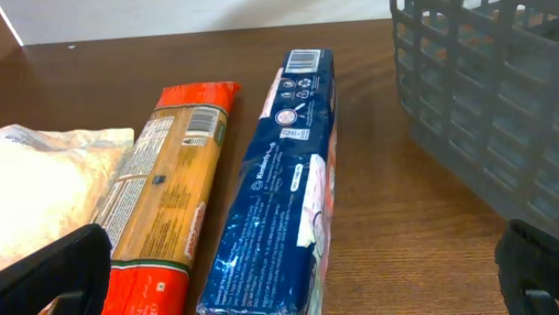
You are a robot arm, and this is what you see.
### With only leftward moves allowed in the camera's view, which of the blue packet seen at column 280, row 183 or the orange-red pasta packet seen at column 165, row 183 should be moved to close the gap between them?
The blue packet

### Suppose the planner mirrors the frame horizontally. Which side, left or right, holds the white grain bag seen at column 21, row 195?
Right

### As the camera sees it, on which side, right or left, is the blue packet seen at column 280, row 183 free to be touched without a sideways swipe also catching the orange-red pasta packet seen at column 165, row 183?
Right

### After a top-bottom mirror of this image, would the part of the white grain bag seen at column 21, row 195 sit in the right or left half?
Left

